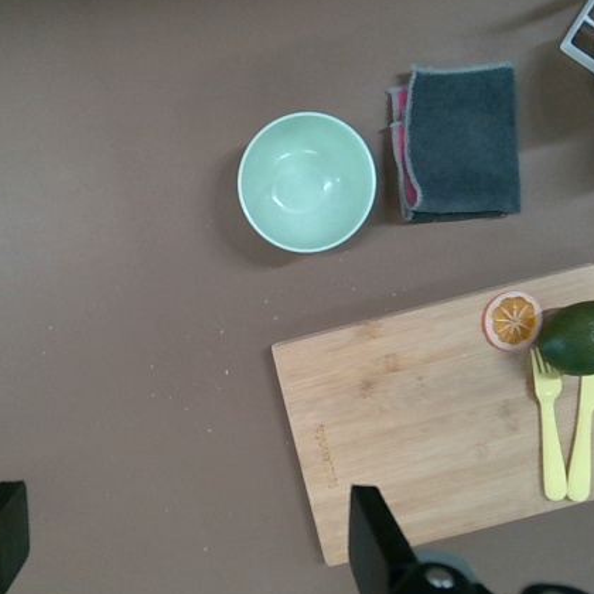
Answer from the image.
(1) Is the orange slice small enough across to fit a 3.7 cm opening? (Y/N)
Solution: N
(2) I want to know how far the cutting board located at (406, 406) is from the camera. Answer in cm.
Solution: 53.6
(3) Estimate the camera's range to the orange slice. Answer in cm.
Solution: 52.3
